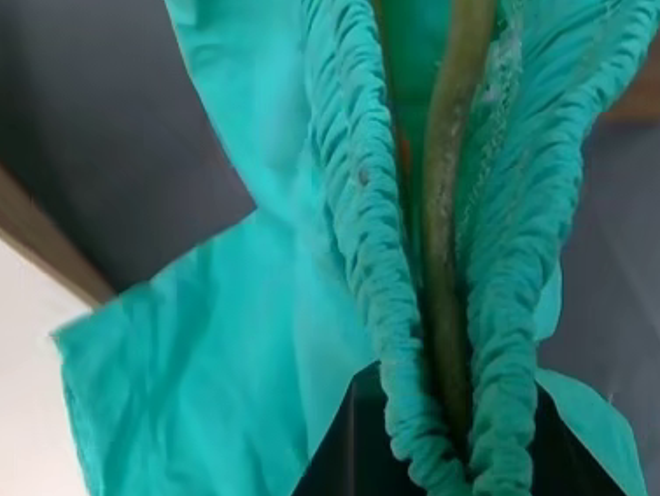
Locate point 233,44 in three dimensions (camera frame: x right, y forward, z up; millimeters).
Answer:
(-20, 152, 43)

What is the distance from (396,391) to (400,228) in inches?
0.67

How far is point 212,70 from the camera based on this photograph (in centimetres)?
15.7

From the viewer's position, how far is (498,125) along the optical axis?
0.078m

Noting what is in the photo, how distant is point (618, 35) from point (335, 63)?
0.032m

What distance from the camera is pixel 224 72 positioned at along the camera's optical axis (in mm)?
156

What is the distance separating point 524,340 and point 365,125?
29 millimetres

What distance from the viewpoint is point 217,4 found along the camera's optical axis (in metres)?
0.147

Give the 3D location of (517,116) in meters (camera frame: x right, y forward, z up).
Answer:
(0.021, 0.077, 0.014)

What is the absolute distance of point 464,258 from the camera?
0.236 feet

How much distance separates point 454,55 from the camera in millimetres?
81

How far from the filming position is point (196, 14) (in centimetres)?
15.0

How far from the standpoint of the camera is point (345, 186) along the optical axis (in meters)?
0.076

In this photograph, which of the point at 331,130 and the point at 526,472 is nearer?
the point at 526,472

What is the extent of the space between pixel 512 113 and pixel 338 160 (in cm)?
2.0

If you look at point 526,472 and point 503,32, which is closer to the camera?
point 526,472

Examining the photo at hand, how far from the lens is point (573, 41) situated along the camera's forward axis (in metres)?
0.079

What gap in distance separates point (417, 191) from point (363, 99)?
0.040 feet

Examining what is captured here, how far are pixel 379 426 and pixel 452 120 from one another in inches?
1.41

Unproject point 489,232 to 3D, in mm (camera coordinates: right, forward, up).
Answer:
(16, 70, 2)
